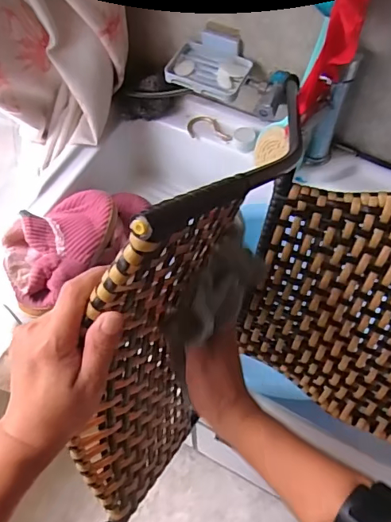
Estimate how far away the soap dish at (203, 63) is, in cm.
75.0
